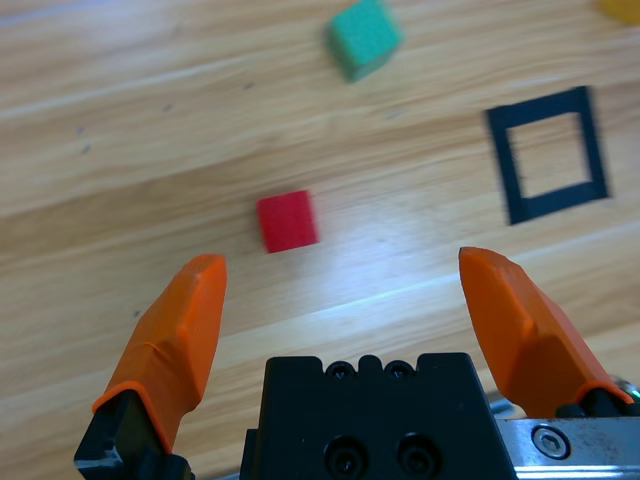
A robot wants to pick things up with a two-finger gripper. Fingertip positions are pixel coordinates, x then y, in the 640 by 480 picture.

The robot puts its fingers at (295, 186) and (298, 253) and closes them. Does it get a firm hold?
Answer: Yes

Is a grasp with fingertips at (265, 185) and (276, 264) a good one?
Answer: Yes

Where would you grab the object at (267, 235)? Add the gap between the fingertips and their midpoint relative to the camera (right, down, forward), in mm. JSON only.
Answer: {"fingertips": [[249, 229], [325, 213]], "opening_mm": 61, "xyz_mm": [-25, -17, 313]}

